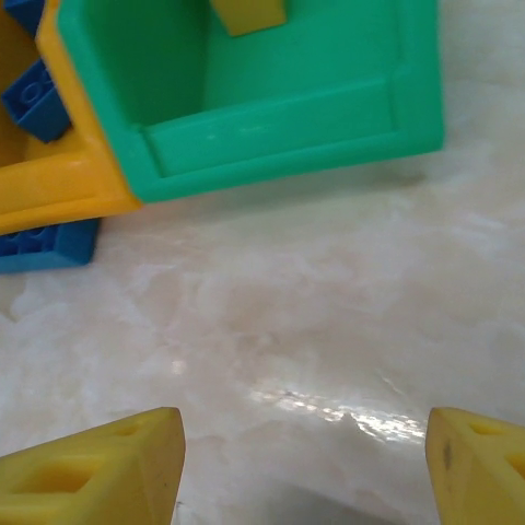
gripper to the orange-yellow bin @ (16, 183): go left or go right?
left
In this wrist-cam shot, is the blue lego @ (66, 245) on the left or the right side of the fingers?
left
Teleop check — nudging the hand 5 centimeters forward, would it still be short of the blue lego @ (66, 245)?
Yep
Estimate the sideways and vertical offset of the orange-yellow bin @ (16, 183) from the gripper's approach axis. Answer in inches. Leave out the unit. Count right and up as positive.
-4.9, 1.0
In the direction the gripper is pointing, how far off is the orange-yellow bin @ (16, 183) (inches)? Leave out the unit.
4.5
